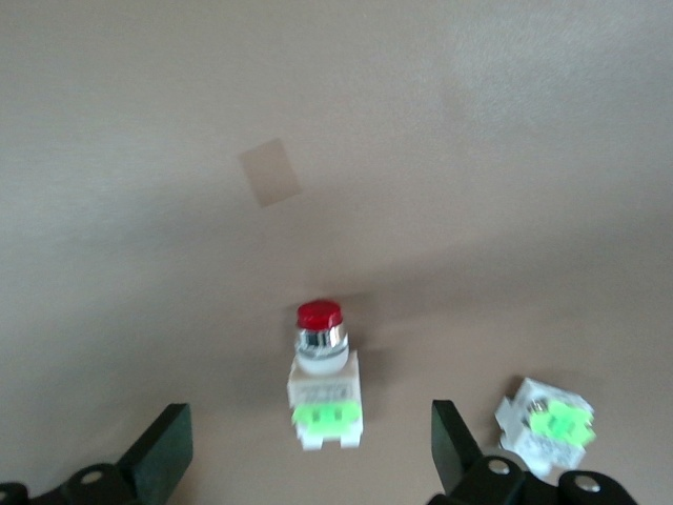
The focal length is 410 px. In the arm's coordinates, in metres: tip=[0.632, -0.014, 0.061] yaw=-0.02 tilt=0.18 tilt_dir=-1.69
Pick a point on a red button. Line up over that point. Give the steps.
Red button: pixel (319, 315)
Spot straight below the gripper: (320, 357)
Offset right in the image ≈ 0.000 m
Offset up in the image ≈ 0.020 m
Image right, in the arm's axes = (cos(yaw), sin(yaw)) = (cos(-0.02), sin(-0.02)) = (1.000, -0.020)
Image up, in the arm's axes = (-sin(yaw), cos(yaw)) = (0.020, 1.000)
Move = offset right · image right + offset up · image up = 0.000 · (1.000, -0.020) + 0.020 · (0.020, 1.000) = (0.000, 0.020) m
New position = tip + move = (0.632, -0.014) + (0.000, 0.020) = (0.632, 0.006) m
Length of the move = √(0.000² + 0.020²) = 0.02000 m
Lined up to begin with (within 0.02 m)? 0.02000 ≥ 0.02, so no
